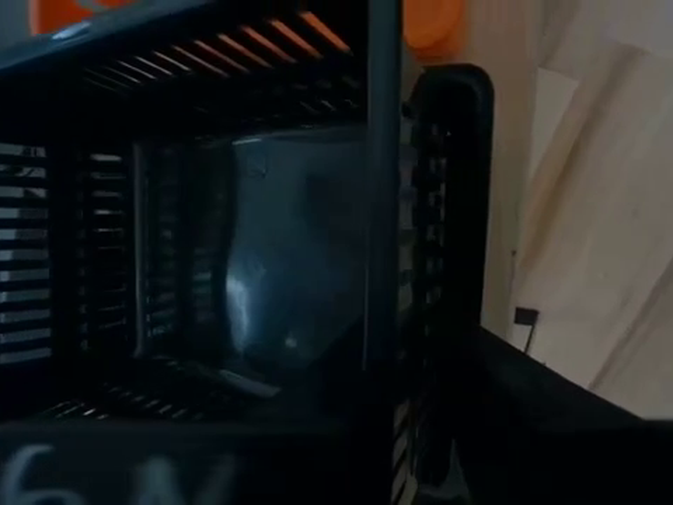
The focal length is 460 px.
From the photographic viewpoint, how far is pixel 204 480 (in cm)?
3.5

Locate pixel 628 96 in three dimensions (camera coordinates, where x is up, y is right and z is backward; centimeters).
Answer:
(9.4, 17.5, -25.6)

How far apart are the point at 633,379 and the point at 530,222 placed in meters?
0.123

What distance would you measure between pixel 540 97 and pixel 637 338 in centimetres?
16.7

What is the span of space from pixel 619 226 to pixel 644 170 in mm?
36

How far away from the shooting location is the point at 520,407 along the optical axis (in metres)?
0.062

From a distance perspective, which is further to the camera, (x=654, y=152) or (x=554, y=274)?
(x=554, y=274)

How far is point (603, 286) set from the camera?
279mm

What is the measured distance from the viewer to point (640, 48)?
25.0 cm

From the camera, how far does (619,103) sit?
0.850 ft

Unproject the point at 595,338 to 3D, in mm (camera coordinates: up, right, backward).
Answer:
(-57, 172, -286)

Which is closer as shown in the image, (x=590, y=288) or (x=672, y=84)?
(x=672, y=84)

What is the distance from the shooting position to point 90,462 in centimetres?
3.5

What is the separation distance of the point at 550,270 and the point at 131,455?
302mm

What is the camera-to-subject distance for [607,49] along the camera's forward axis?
0.846 ft

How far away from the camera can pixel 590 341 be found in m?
0.287

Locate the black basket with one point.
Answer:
(177,240)

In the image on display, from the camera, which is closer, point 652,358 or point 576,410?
point 576,410
